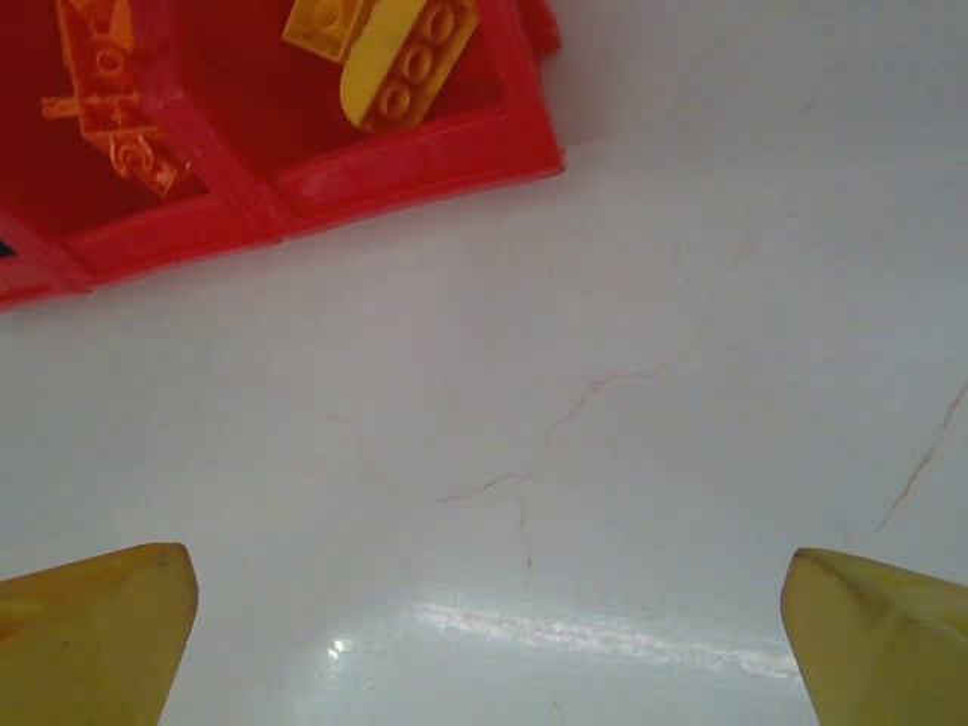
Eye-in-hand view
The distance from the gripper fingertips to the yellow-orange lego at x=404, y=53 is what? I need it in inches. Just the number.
7.6
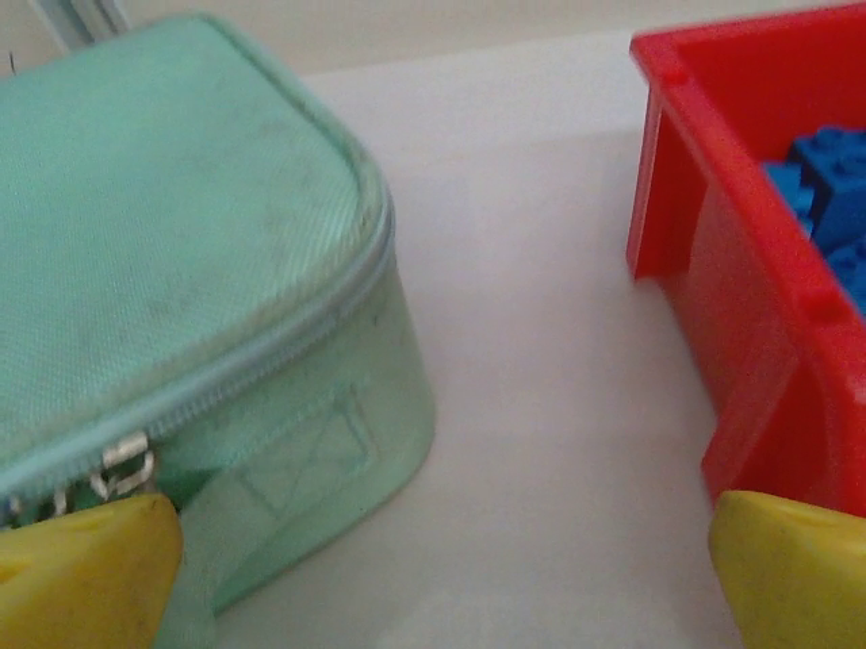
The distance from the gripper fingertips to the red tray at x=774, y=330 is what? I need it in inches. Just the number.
2.9
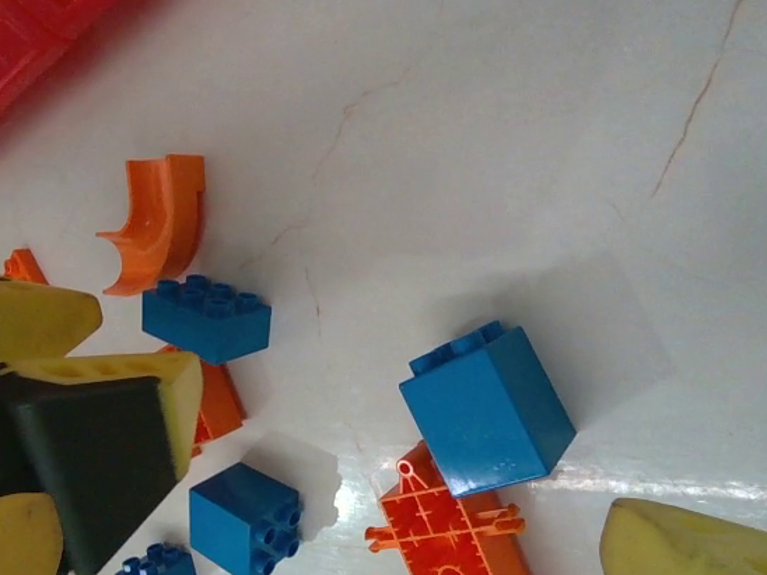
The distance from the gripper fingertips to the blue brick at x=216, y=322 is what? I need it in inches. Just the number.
5.2
